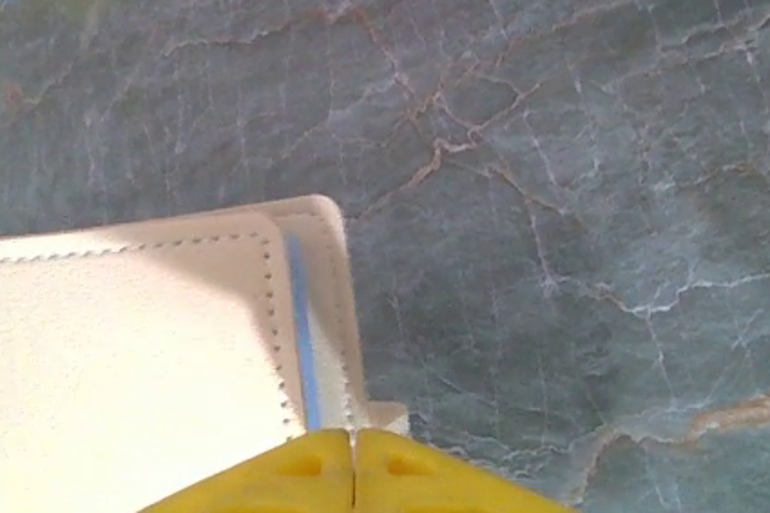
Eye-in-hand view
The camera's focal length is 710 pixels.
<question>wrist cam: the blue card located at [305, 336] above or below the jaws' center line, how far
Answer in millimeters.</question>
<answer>4 mm up</answer>
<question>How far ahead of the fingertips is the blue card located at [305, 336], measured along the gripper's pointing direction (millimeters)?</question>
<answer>23 mm</answer>
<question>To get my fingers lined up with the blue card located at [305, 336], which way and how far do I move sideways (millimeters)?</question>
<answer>9 mm to the left</answer>
